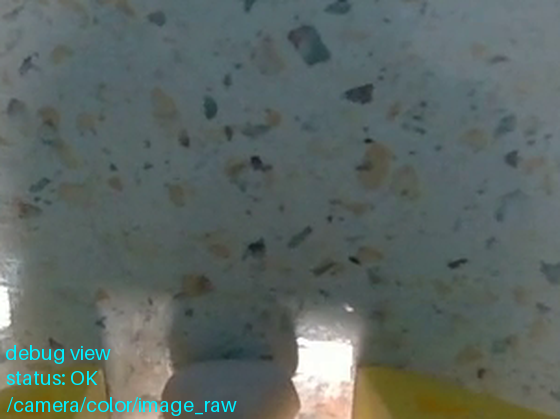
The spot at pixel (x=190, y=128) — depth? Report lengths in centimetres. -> 8.0 cm
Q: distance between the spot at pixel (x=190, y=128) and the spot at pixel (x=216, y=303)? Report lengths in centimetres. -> 2.3 cm
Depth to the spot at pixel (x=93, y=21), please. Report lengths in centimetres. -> 7.5 cm
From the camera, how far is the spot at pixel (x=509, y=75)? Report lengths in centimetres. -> 7.8 cm
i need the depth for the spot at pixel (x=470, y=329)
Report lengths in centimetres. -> 9.2 cm
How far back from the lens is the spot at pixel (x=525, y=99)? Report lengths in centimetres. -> 7.9 cm
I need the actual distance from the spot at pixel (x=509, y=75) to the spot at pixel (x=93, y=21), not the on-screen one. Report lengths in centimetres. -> 4.4 cm
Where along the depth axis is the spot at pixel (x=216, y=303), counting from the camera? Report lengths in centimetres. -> 9.0 cm
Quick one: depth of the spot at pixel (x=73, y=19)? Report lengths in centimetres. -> 7.5 cm
